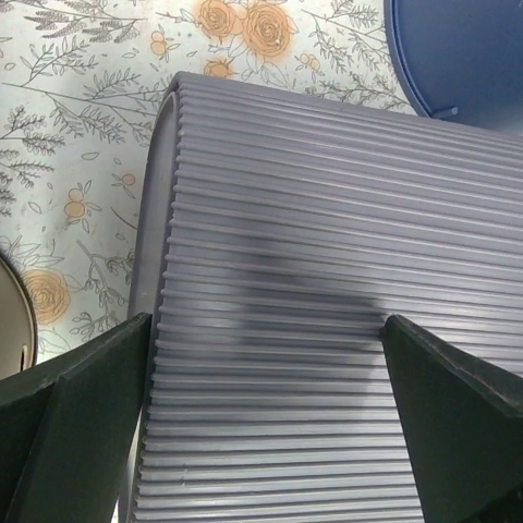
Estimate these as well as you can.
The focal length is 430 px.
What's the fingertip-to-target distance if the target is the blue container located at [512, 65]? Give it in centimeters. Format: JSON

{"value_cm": 29.8}

